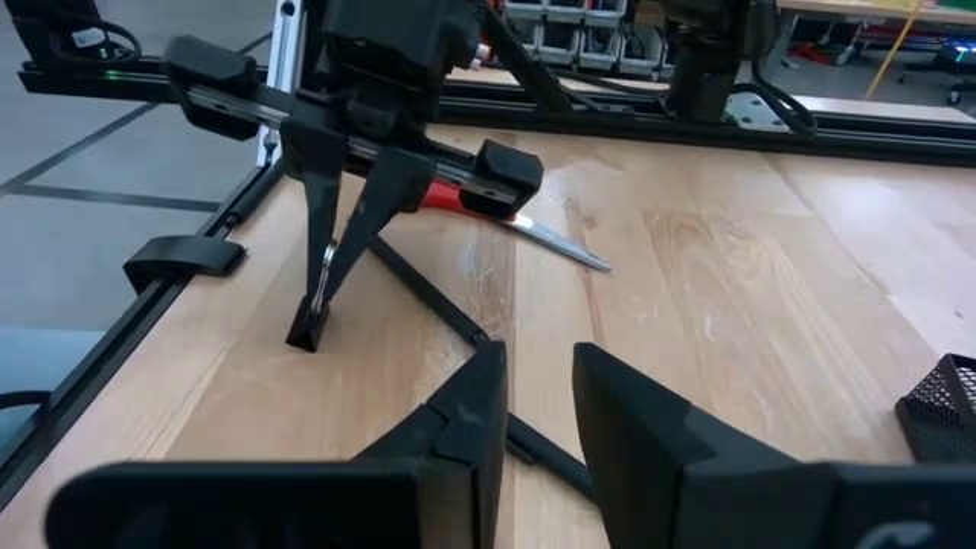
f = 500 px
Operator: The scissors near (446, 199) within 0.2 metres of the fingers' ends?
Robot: no
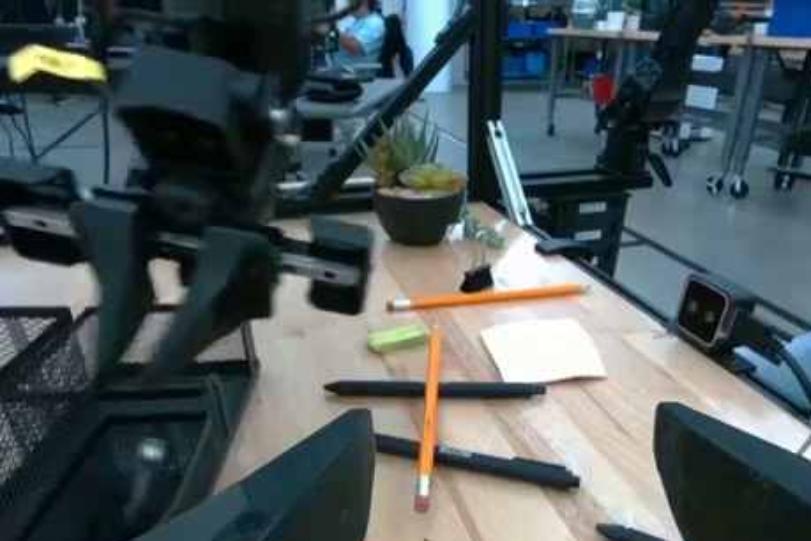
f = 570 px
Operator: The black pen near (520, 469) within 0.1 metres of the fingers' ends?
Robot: no
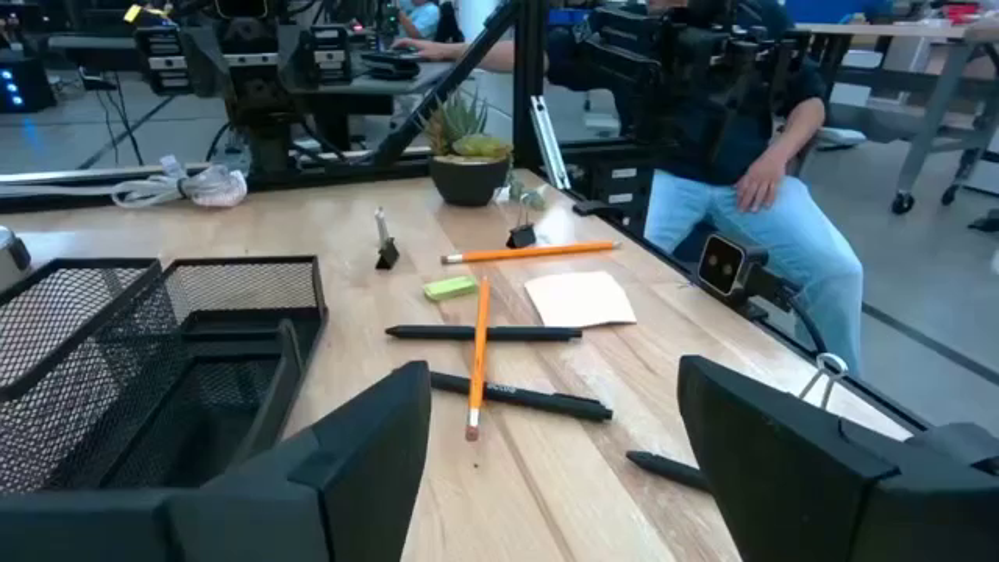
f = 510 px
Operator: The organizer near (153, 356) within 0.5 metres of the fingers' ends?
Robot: yes
